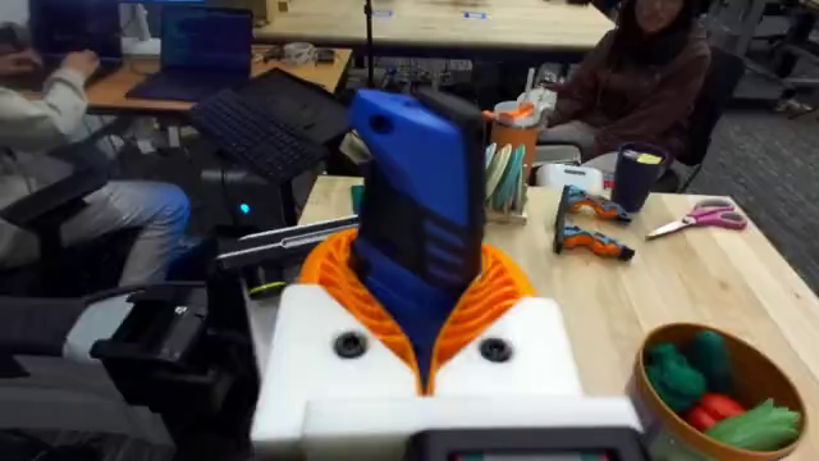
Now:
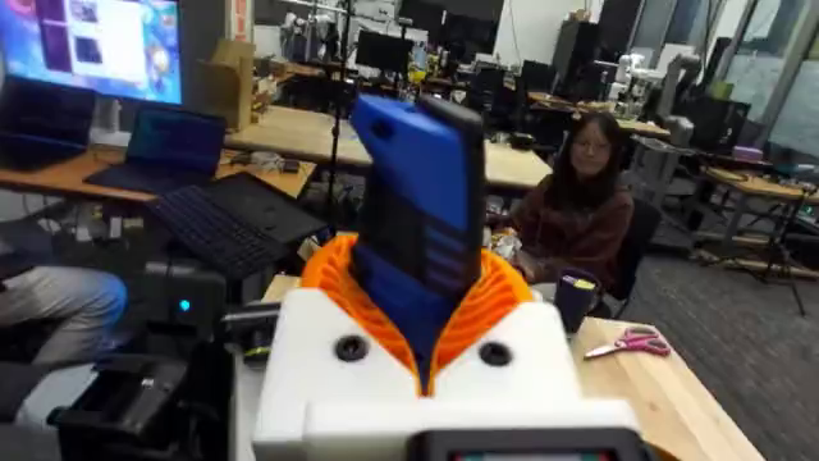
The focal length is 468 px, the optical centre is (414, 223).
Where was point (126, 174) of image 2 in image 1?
[164, 84]
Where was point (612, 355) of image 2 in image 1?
[679, 232]
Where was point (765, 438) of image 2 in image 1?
out of view
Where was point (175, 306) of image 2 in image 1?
[236, 210]
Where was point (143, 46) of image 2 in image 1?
out of view
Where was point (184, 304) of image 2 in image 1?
[244, 207]
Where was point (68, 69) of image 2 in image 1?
out of view
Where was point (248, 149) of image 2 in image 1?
[280, 41]
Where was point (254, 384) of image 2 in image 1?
[265, 320]
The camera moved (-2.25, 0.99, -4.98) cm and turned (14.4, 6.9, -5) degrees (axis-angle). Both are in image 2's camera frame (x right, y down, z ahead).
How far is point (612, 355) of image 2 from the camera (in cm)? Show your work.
Same point in image 1: (679, 232)
Lens distortion: small
Corrected for the turn = (679, 232) rotated by (-14.4, -6.9, 5) degrees = (611, 369)
Parallax in y = 369 - 355 = 14 px
Pixels from centre = 369 - 223 = 146 px
Depth = (focal length * move down - pixels from centre * move ahead) / parallax = (468 * 0.99 - 146 * (-4.98)) / 14 = (463.32 - (-727.08)) / 14 = 1190.4 / 14 = 85.0 cm
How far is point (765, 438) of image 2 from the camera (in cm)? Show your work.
Same point in image 1: out of view, so can't triangulate
Depth by eye ~ 201.2 cm
